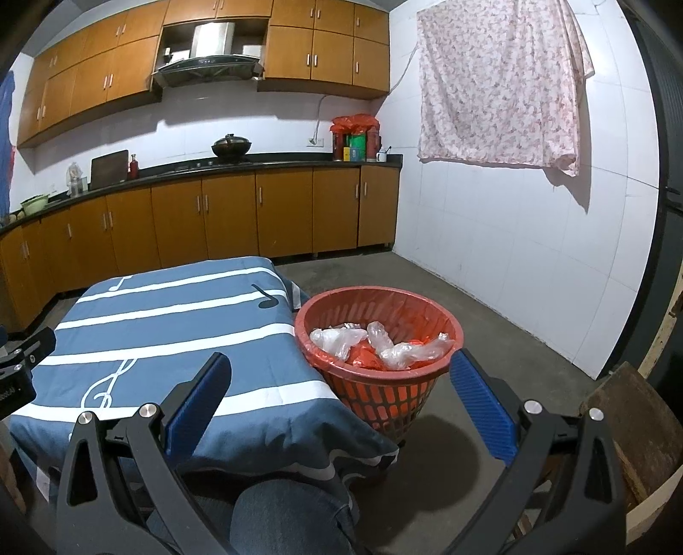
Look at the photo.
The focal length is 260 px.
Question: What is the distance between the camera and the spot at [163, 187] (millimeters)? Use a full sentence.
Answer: The camera sees the spot at [163, 187] at a depth of 1381 mm.

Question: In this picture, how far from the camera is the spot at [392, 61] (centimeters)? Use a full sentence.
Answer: Relative to the camera, the spot at [392, 61] sits at a depth of 175.1 cm.

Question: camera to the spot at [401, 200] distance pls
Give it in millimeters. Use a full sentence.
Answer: Measured from the camera, the spot at [401, 200] is 2100 mm away.

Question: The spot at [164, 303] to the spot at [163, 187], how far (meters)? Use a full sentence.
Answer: Taking depth into account, the spot at [164, 303] and the spot at [163, 187] are 1.403 m apart.

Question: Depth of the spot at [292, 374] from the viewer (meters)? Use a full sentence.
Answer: From where the picture was taken, the spot at [292, 374] is about 0.305 m away.

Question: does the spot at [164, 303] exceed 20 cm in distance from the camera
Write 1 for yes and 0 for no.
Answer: 1

